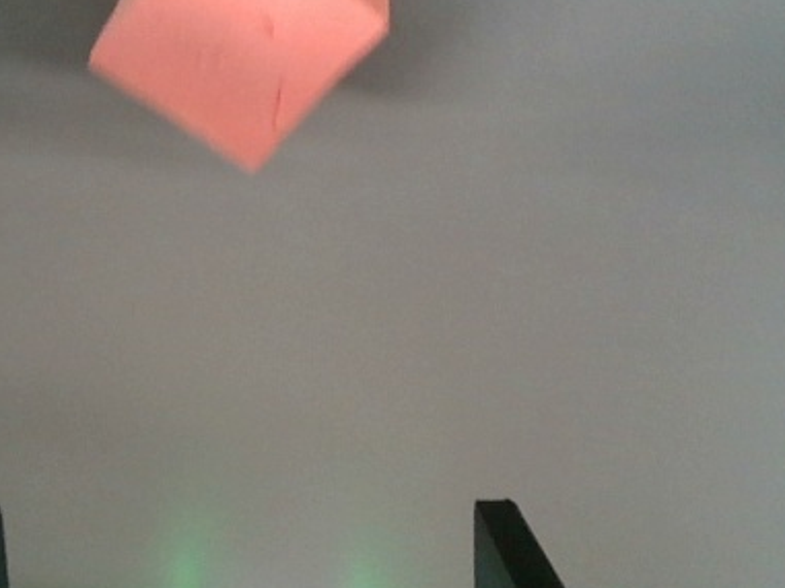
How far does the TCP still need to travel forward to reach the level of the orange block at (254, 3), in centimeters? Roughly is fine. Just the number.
6
